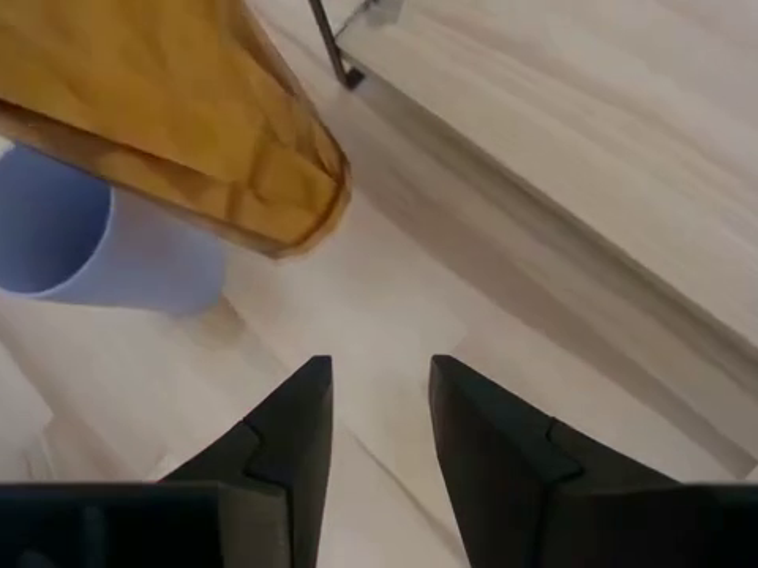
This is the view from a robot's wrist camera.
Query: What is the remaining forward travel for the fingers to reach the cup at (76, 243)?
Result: Approximately 190 millimeters
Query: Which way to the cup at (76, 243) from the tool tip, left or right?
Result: Left
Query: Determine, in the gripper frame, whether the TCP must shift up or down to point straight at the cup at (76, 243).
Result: Down
